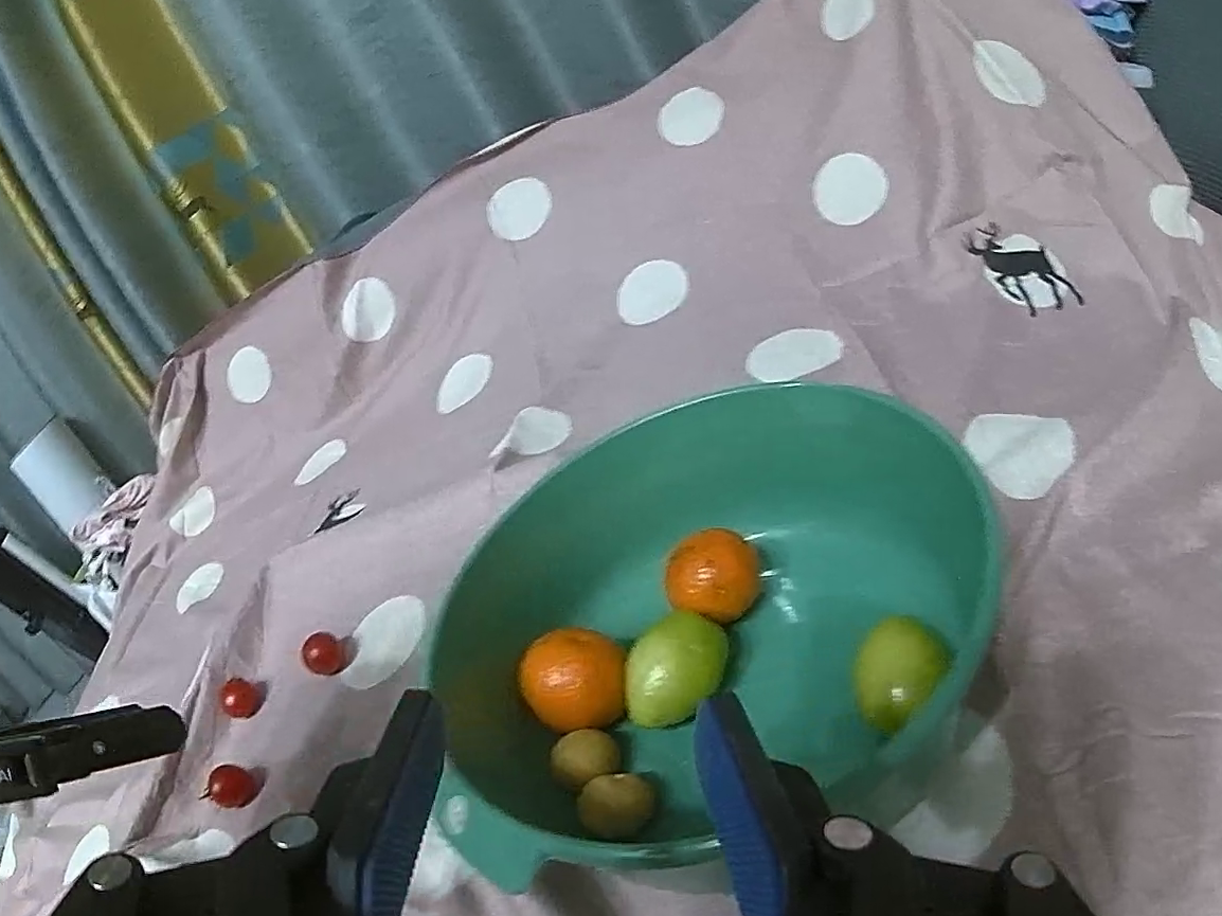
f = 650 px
Q: If the robot turned its wrist camera as little as possible so that the green bowl at x=867, y=514 ended up dead centre, would it turn left or right?
Options: right | left
A: right
Q: To slide the green bowl at x=867, y=514 away from the centre of the photo, which side of it should you push on, right or left?
Options: left | right
A: left
